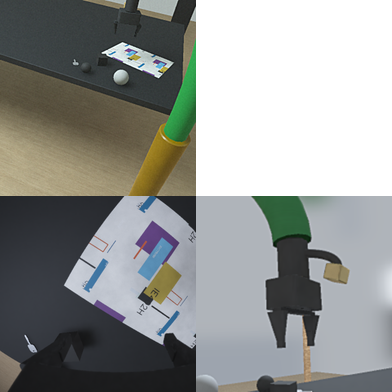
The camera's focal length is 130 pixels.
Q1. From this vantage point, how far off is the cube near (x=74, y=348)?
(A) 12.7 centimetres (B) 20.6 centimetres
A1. (B)

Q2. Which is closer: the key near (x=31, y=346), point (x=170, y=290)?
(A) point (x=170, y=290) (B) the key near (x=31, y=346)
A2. (A)

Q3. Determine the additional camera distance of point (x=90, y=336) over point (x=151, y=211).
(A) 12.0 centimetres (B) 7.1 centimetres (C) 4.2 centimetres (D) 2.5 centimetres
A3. (B)

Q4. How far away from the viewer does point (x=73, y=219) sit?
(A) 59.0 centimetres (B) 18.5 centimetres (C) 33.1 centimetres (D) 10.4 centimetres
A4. (B)

